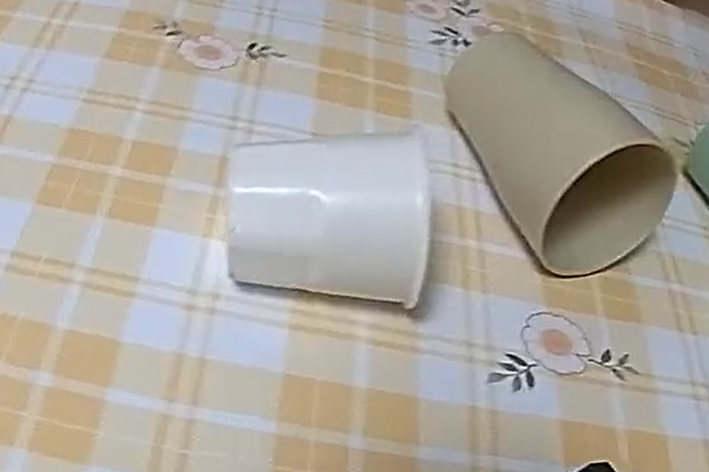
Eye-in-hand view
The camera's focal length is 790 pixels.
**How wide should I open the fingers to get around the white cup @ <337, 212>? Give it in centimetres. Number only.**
6.7

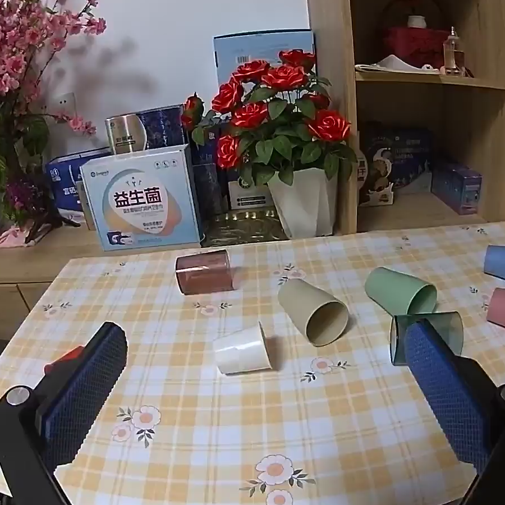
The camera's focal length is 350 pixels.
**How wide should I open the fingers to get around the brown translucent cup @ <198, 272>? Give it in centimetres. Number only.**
9.8

